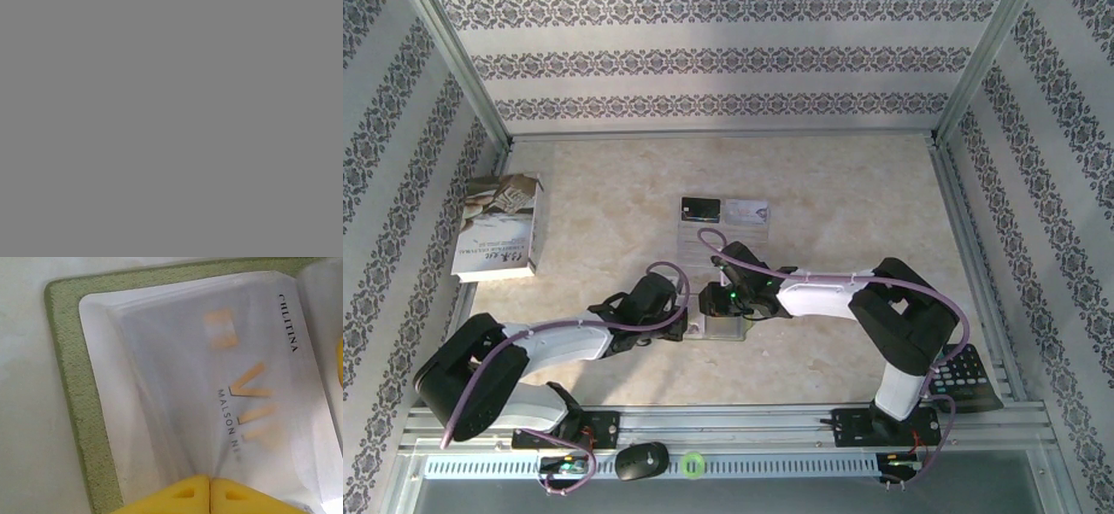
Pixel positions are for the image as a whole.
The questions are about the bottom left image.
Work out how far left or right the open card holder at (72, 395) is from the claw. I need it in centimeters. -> Left by 3.7 centimeters.
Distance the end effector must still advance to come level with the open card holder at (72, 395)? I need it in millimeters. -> 10 millimeters.
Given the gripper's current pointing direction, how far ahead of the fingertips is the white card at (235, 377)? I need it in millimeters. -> 21 millimeters.
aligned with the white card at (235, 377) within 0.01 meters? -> No.
